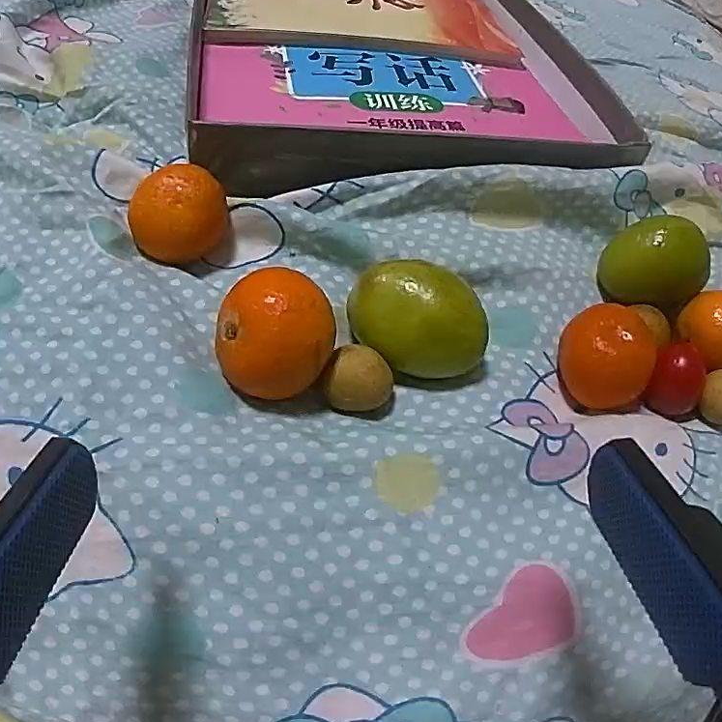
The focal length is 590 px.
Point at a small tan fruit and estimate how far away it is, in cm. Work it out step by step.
Position in the image: (360, 376)
Opposite edges: (329, 365), (389, 400)
Span in pixels = √((389 - 329)² + (400 - 365)²) = 69 px
True span ≈ 2.3 cm
Distance from the camera = focal length · true span / span in pixels = 590 · 2.3 / 69 = 19.7 cm
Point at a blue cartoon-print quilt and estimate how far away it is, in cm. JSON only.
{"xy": [258, 564], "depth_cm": 14.4}
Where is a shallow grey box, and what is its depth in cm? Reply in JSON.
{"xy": [401, 158], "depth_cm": 24.3}
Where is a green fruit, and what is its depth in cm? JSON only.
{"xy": [416, 320], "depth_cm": 19.2}
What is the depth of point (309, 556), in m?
0.15
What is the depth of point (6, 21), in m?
0.27
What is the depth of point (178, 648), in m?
0.13
